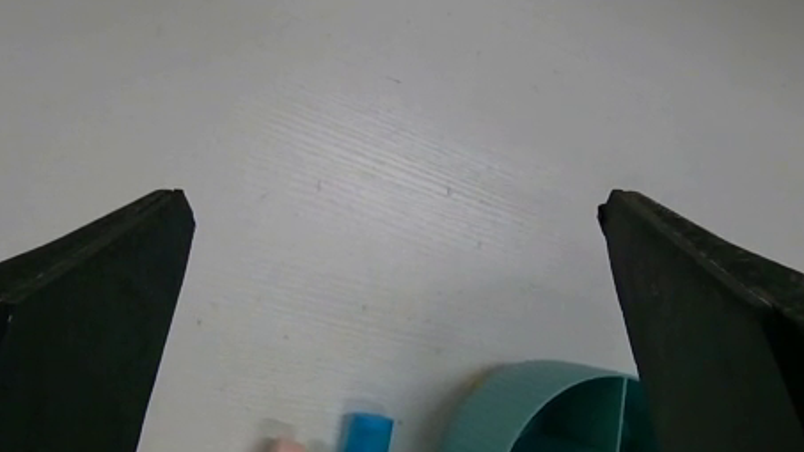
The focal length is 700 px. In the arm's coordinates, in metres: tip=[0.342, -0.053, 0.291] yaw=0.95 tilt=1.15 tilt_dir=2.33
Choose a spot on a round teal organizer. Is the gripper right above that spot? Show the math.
Round teal organizer: at (538, 442)
Spot straight below the gripper: (226, 257)
Gap right in the picture ~ 0.176 m
Gap up in the picture ~ -0.107 m
Picture right, in the arm's axes = (cos(yaw), sin(yaw)) = (cos(0.95), sin(0.95)) = (0.582, 0.813)
Picture up, in the arm's axes = (-sin(yaw), cos(yaw)) = (-0.813, 0.582)
Move = gap right * picture right + gap up * picture up = 0.176 * (0.582, 0.813) + (-0.107) * (-0.813, 0.582) = (0.189, 0.081) m
New position = tip + move = (0.342, -0.053) + (0.189, 0.081) = (0.531, 0.028) m
Length of the move = sqrt(0.189**2 + 0.081**2) = 0.206 m
Lined up (within 0.02 m)? 0.206 >= 0.02, so no
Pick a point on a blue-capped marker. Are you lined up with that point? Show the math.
Blue-capped marker: at (370, 429)
Spot straight below the gripper: (226, 257)
Gap right in the picture ~ 0.084 m
Gap up in the picture ~ -0.099 m
Picture right, in the arm's axes = (cos(yaw), sin(yaw)) = (cos(0.95), sin(0.95)) = (0.582, 0.813)
Picture up, in the arm's axes = (-sin(yaw), cos(yaw)) = (-0.813, 0.582)
Move = gap right * picture right + gap up * picture up = 0.084 * (0.582, 0.813) + (-0.099) * (-0.813, 0.582) = (0.129, 0.011) m
New position = tip + move = (0.342, -0.053) + (0.129, 0.011) = (0.471, -0.042) m
Length of the move = sqrt(0.129**2 + 0.011**2) = 0.129 m
Lined up (within 0.02 m)? 0.129 >= 0.02, so no
